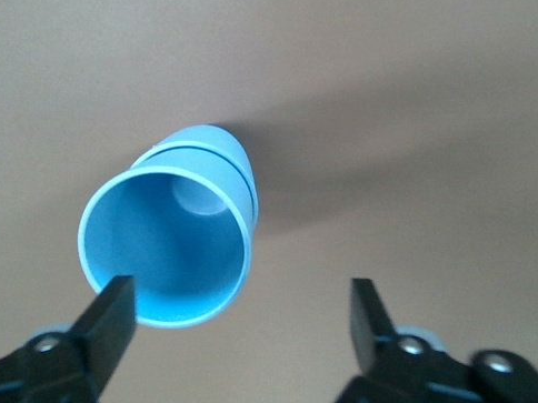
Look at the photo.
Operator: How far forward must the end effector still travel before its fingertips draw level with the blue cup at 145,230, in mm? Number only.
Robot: 95
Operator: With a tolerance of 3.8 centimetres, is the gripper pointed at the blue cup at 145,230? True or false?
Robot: false
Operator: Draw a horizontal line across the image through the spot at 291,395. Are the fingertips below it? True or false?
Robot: false
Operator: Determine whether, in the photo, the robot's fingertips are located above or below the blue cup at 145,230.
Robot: below
